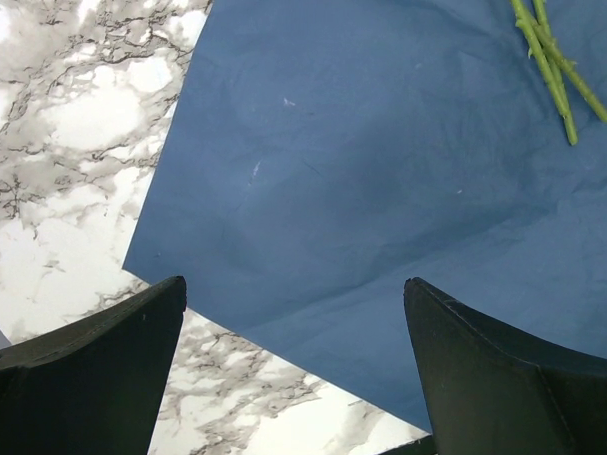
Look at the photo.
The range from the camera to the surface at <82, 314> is 13 inches.
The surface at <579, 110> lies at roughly 10 inches from the camera.
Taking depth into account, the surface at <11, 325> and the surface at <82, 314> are 3 inches apart.
